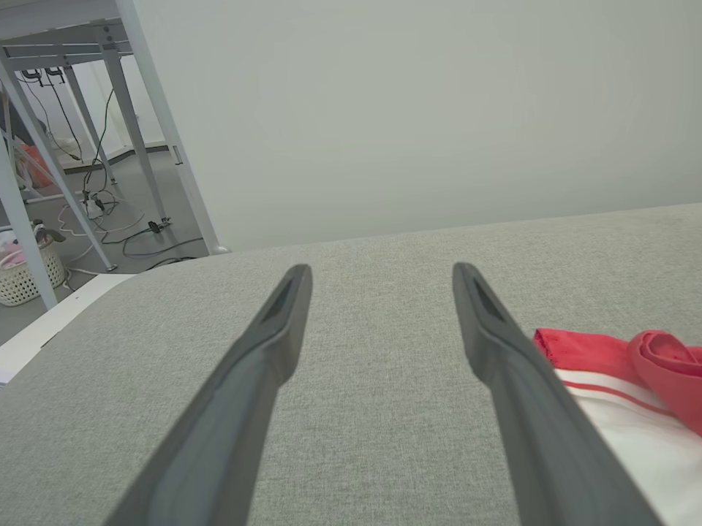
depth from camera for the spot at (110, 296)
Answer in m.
approx. 0.444 m

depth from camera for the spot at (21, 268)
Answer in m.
approx. 1.182 m

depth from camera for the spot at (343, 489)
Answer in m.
approx. 0.200 m

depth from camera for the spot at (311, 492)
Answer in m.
approx. 0.202 m

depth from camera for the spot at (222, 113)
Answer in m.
approx. 0.607 m

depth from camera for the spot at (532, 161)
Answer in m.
approx. 0.603 m

